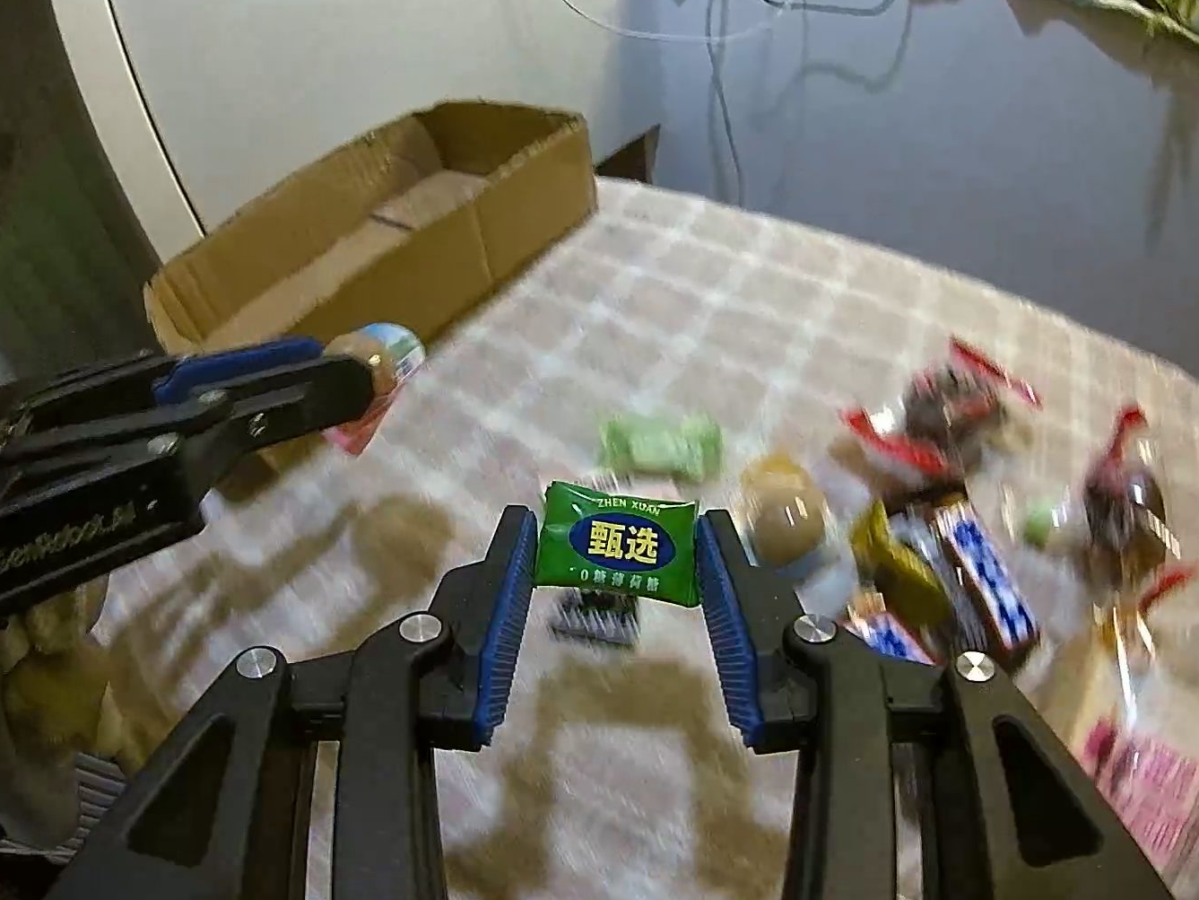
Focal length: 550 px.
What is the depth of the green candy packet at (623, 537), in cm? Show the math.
Real span ≈ 2.2 cm
Edge pixels: (616, 593), (629, 497)
Apparent span = √((629 − 616)² + (593 − 497)²) = 97 px
Depth = focal length × real span / apparent span = 550 × 2.2 / 97 = 12.5 cm
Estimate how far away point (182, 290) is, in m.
0.27
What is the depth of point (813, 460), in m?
0.20
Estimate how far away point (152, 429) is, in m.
0.08
